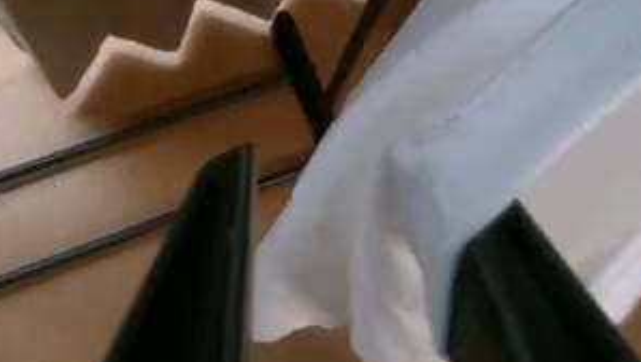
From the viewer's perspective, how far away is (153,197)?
1.189m

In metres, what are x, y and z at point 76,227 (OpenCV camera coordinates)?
(-0.411, 0.078, 1.153)

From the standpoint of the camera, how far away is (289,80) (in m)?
1.284

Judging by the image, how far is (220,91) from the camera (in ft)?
4.122

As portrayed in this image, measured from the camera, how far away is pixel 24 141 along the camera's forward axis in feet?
3.826

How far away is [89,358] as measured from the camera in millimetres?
1107

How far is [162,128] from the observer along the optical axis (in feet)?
3.997

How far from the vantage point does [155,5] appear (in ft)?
3.514

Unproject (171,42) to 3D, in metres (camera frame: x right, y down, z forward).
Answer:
(-0.262, -0.240, 1.213)

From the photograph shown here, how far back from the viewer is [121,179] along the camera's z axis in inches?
46.70

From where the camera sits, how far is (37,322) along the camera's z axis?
3.639 feet
